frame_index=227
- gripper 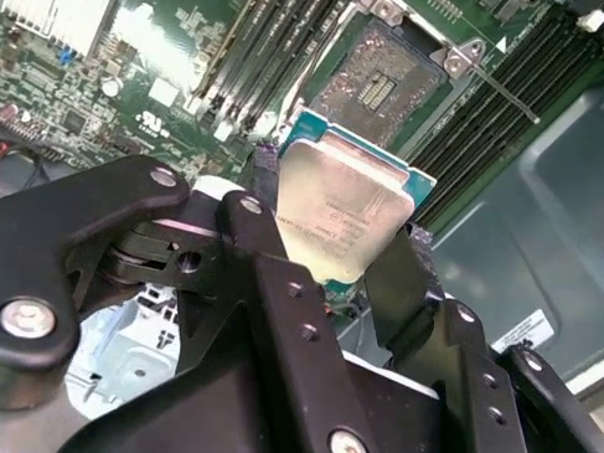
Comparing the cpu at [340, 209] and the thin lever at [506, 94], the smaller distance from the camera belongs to the cpu.
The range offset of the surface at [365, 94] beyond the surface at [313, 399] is 20.4 centimeters.
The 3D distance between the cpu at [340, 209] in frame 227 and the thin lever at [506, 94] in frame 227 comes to 16.8 centimeters.
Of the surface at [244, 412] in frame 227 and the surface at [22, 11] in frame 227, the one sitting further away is the surface at [22, 11] in frame 227.
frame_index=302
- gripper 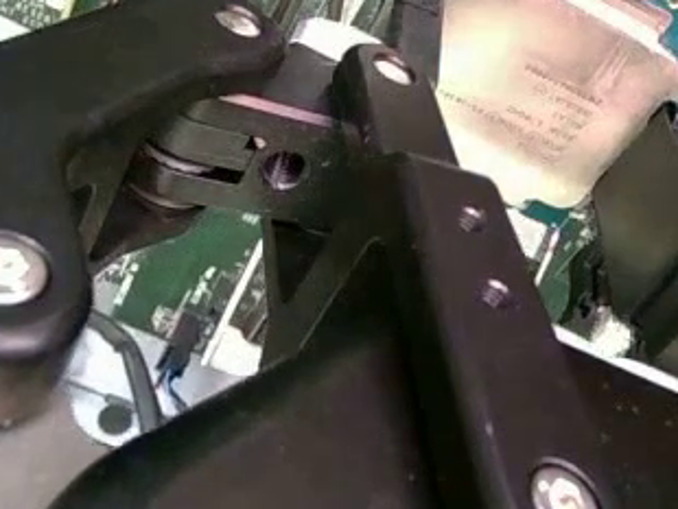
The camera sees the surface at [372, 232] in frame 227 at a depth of 15.2 centimeters.
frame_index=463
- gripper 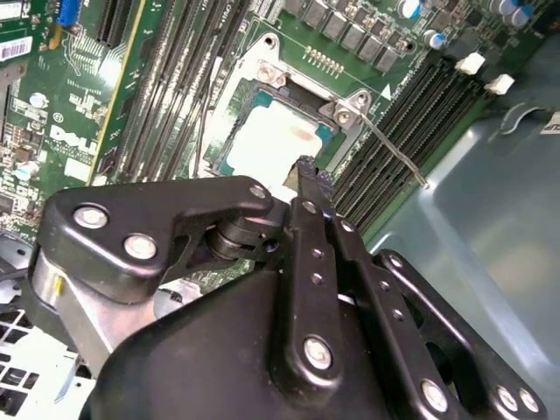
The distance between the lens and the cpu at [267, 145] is 18.8 centimeters.
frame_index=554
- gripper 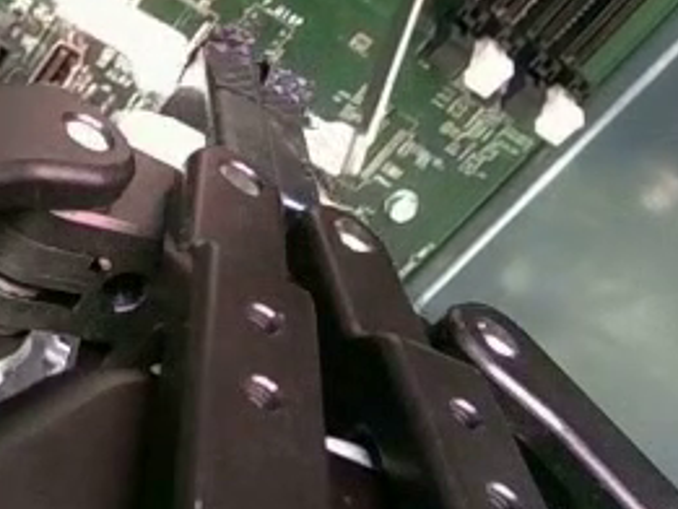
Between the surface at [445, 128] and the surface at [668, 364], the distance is 7.1 centimeters.
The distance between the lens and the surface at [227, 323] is 9.1 centimeters.
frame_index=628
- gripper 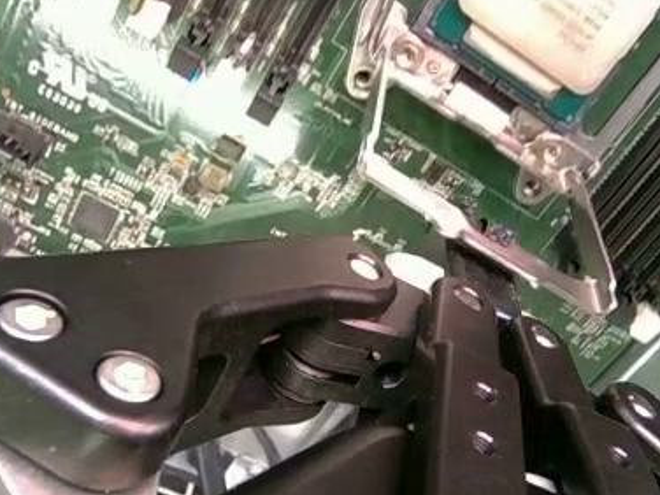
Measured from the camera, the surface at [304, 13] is 17.6 centimeters away.
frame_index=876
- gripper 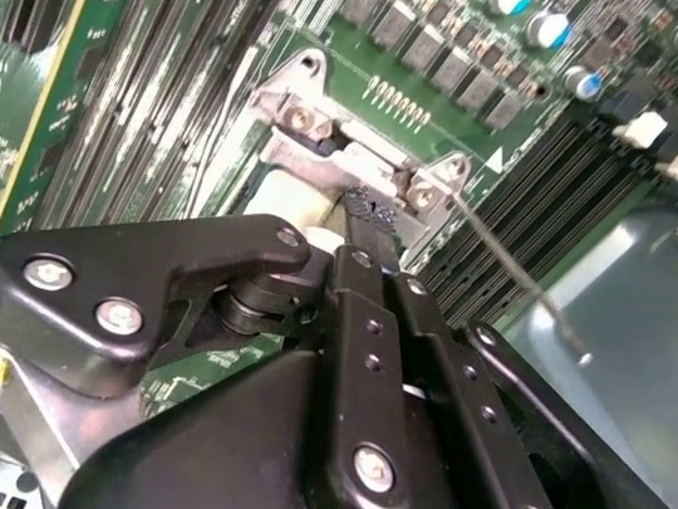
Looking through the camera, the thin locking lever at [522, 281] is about 18.5 centimeters away.
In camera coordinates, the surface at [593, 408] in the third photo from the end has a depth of 12.3 centimeters.
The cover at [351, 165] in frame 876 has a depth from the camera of 15.0 centimeters.
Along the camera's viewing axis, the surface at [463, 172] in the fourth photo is 24.7 centimeters out.
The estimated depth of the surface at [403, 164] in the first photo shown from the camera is 14.4 centimeters.
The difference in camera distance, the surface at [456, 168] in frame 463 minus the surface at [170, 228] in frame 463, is 12.0 centimeters.
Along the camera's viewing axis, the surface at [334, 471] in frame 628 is 7.6 centimeters out.
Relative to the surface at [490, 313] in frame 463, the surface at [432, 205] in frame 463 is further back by 5.9 centimeters.
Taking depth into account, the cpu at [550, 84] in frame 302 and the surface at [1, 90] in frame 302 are 9.1 centimeters apart.
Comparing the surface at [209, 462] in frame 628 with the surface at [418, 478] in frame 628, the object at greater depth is the surface at [209, 462] in frame 628.
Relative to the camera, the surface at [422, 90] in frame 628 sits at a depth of 18.1 centimeters.
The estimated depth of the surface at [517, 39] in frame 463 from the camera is 16.9 centimeters.
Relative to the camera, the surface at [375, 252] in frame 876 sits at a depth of 13.2 centimeters.
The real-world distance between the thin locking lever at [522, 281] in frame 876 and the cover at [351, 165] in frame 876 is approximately 8.1 centimeters.
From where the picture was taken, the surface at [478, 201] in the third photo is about 17.5 centimeters away.
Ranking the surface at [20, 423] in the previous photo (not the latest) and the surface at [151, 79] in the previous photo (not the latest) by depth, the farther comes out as the surface at [151, 79] in the previous photo (not the latest).
